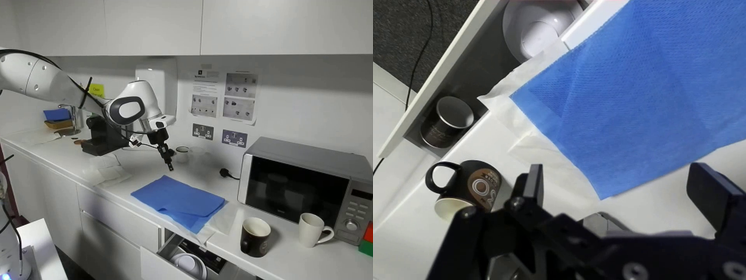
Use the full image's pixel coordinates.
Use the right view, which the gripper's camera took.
### Answer this for the image: the white sheet at (x=538, y=144) closer to the camera than pixel (x=636, y=226)?
yes

### I want to know how far pixel (x=375, y=77) is from pixel (x=378, y=206). [centimetres]
around 74 cm

### Judging from the image, how far is pixel (x=459, y=111) from the white sheet at (x=538, y=144)? [centimetres]
around 31 cm

### What's the distance to pixel (x=459, y=111) from the camera position? [centimetres]
around 65 cm

